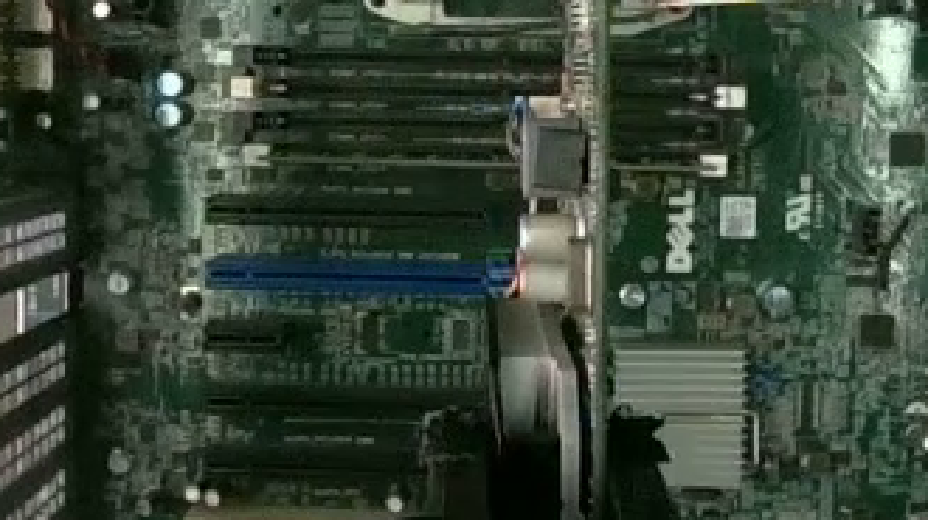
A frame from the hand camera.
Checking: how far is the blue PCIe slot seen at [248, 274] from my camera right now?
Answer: 34.7 centimeters
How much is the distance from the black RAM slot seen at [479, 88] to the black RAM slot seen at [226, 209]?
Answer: 8.8 centimeters
